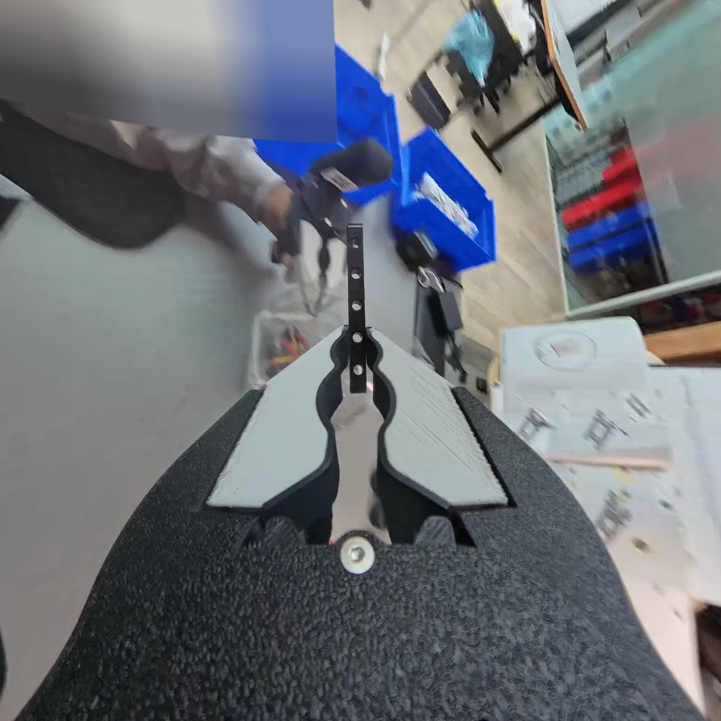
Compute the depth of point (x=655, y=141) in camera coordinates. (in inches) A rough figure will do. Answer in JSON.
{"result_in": 143}

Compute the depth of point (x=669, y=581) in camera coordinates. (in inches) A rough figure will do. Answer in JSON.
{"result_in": 14}

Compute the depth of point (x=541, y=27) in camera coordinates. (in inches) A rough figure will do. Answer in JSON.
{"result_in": 97}

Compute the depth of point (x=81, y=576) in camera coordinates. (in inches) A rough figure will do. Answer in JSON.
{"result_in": 11}

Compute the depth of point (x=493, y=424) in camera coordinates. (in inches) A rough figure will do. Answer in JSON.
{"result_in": 3}

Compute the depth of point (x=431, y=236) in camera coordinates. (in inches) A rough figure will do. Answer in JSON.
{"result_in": 28}

